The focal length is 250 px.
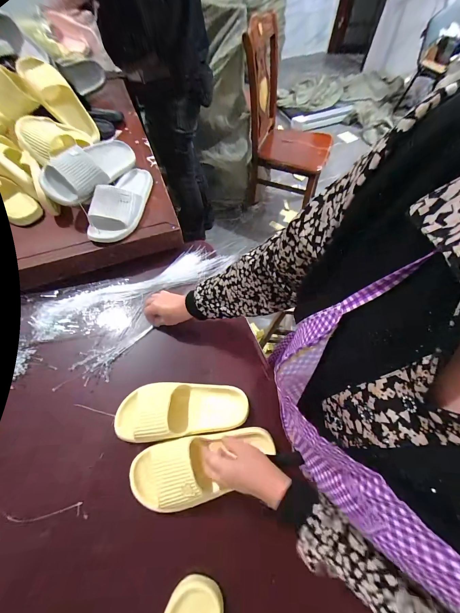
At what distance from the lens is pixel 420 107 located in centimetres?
17.1

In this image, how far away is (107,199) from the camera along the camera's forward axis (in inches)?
24.00

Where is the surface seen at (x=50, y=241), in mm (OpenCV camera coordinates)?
(-478, -174, 672)

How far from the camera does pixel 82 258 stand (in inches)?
25.07

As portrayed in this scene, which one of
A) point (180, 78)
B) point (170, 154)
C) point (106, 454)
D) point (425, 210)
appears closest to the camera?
point (425, 210)

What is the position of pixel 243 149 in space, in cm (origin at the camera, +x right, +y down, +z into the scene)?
(8.5, -98.6, 158.8)

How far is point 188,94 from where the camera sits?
44.74 inches

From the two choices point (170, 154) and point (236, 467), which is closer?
point (236, 467)

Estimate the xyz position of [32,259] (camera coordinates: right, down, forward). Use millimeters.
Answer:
(-479, -115, 612)

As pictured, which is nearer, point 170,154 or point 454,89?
point 454,89

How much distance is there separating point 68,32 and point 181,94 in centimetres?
60.7

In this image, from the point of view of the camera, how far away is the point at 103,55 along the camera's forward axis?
4.160 feet

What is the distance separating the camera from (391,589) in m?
0.246

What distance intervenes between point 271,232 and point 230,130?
34.44 inches

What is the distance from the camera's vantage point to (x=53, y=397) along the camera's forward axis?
0.520 meters

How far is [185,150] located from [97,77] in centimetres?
57.7

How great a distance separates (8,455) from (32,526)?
0.129 metres

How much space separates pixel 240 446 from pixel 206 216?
183.4cm

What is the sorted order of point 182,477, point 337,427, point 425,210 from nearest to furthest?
point 425,210, point 337,427, point 182,477

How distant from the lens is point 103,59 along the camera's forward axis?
1264mm

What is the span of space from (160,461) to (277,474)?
0.209 metres

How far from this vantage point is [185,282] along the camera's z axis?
663 mm

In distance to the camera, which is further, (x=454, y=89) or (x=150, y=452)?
(x=150, y=452)
